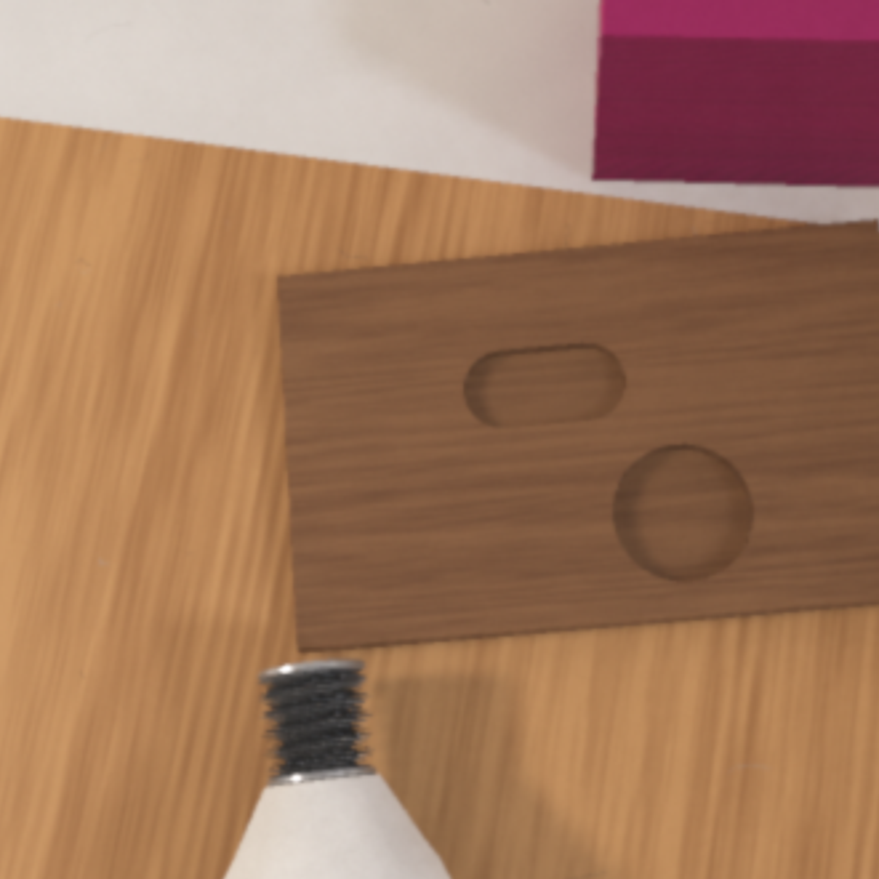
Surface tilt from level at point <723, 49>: 89 degrees
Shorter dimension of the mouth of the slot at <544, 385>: 0.8 in
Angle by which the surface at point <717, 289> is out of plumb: 90 degrees
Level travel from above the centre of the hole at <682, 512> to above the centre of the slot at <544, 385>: 1.8 in
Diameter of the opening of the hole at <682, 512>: 1.4 in
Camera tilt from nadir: 14 degrees
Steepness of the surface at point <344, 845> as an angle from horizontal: 35 degrees
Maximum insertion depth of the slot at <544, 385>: 0.2 in
